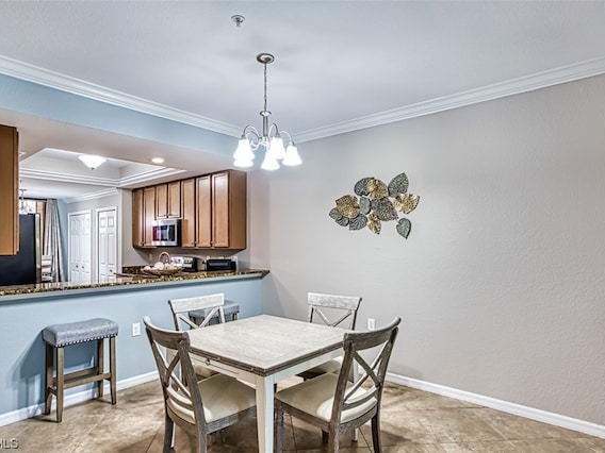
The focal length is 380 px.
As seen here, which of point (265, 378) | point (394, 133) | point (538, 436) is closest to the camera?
point (265, 378)

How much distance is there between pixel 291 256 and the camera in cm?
435

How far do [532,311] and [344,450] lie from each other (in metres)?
1.69

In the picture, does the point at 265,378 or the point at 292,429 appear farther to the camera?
the point at 292,429

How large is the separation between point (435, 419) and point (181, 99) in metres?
3.18

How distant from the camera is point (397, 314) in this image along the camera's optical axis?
3564 mm

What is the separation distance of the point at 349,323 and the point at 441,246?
1214 millimetres

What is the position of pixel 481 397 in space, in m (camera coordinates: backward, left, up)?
(-3.09, -1.41, -1.35)

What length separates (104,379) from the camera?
2.97 m

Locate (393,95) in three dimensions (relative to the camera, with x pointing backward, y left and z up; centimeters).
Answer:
(-316, -74, 107)

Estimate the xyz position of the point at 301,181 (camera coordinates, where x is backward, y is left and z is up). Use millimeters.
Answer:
(-4264, 10, 501)

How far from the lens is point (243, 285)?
443 cm

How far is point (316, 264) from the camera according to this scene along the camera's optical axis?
13.5ft

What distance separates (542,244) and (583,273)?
306 mm

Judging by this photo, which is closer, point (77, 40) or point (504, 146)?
point (77, 40)

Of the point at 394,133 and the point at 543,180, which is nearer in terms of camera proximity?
the point at 543,180

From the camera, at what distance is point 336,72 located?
8.94 ft

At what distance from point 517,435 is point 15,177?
4017 millimetres

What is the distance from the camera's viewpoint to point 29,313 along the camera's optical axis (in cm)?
277

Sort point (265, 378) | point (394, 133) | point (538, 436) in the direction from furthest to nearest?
point (394, 133), point (538, 436), point (265, 378)

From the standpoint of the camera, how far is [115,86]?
113 inches

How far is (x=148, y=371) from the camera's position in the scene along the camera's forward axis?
3.52 m

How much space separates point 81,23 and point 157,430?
2571 mm
